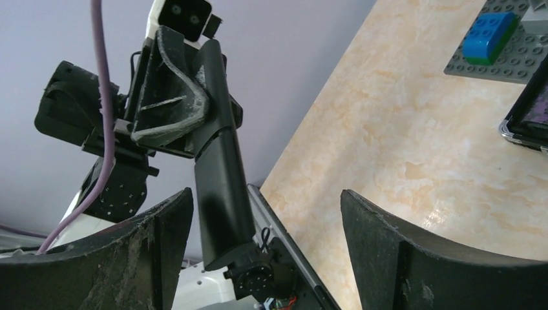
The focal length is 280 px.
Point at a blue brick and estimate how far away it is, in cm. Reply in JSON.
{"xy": [491, 30], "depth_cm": 36.3}
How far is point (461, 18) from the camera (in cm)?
45.8
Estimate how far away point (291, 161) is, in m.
0.676
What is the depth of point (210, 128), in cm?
16.2
